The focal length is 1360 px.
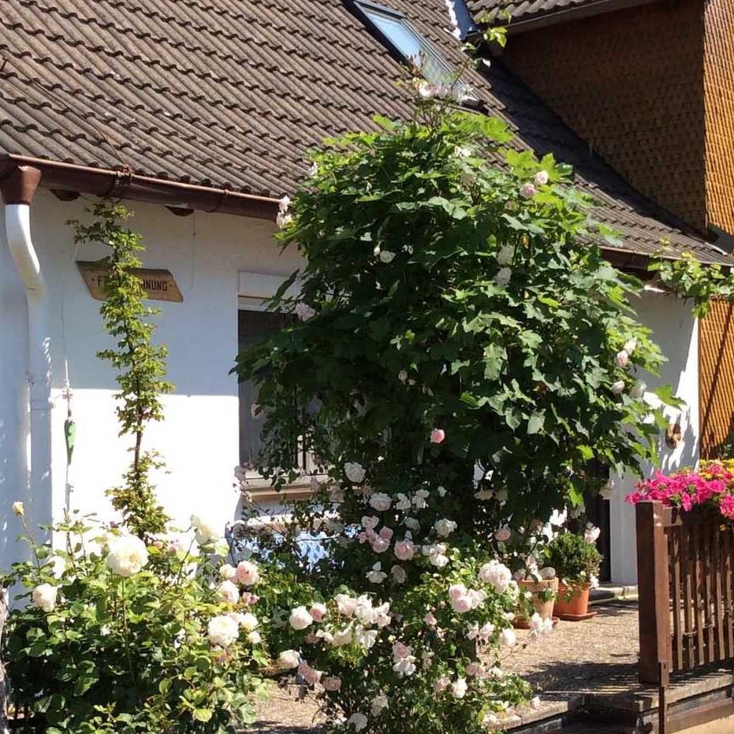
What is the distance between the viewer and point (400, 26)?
13.0 meters

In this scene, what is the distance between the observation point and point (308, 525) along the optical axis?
6072 millimetres

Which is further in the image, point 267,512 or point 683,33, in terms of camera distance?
point 683,33

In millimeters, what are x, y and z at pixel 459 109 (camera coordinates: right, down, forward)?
(411, -1152, 6189)

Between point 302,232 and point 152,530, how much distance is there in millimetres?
2142

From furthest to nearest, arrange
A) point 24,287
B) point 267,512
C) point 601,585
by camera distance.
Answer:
point 601,585, point 267,512, point 24,287

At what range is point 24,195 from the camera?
6.87 metres

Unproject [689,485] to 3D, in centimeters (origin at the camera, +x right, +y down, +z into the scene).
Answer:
(180, 66, 765)

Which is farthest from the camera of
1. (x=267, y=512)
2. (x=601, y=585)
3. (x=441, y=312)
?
(x=601, y=585)

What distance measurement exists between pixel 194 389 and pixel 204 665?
3981 millimetres

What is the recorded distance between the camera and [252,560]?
5.87 m

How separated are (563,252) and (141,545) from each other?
2.43 meters

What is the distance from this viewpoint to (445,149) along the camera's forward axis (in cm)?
594

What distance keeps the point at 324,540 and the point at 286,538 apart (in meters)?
0.20

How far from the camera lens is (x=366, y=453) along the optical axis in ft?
20.1

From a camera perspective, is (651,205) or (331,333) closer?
(331,333)

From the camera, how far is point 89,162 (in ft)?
23.6

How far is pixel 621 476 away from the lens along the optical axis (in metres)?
6.20

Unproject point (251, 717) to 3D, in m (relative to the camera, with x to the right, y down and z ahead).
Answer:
(-0.40, 1.21, 4.62)

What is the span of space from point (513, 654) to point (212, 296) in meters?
3.11

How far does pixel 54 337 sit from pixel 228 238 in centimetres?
156

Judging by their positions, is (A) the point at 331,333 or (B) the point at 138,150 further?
(B) the point at 138,150

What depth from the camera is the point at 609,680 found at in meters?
7.89
